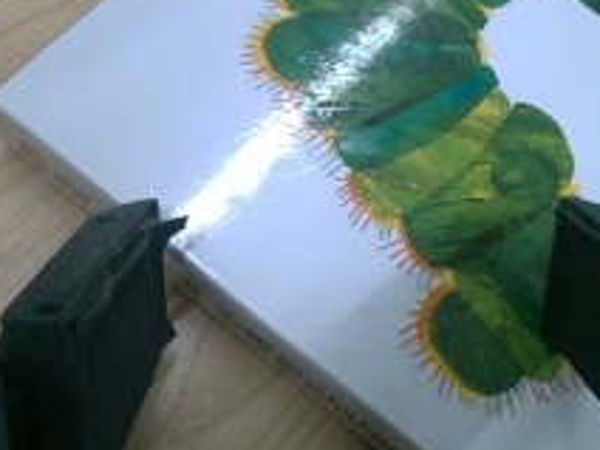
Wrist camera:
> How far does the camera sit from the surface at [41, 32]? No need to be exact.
13 cm from the camera.
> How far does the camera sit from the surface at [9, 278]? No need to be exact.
11 cm from the camera.
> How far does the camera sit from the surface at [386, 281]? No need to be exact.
10 cm from the camera.
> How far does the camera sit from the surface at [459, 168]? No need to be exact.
11 cm from the camera.
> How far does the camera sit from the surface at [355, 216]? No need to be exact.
10 cm from the camera.
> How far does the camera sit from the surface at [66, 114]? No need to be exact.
10 cm from the camera.
